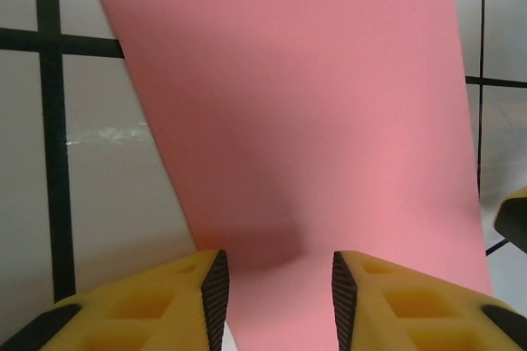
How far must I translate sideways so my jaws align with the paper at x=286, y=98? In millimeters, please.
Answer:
Right 2 millimeters.
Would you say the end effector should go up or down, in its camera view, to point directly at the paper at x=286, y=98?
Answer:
Up.
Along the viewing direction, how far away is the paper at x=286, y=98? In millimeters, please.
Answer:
108 millimeters.
